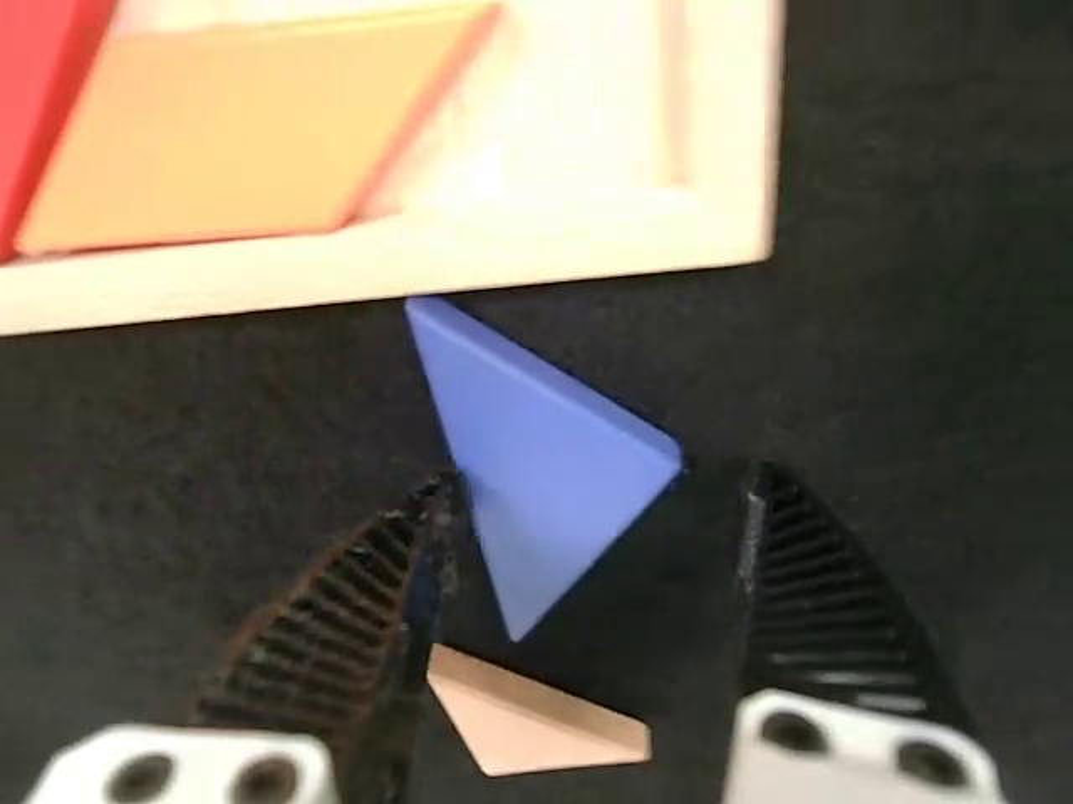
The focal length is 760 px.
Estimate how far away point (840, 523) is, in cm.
10.7
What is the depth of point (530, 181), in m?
0.10
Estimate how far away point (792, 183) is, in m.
0.10
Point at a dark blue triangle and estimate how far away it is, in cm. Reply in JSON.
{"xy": [560, 464], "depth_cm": 12.6}
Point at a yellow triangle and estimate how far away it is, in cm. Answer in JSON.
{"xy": [520, 727], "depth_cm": 15.3}
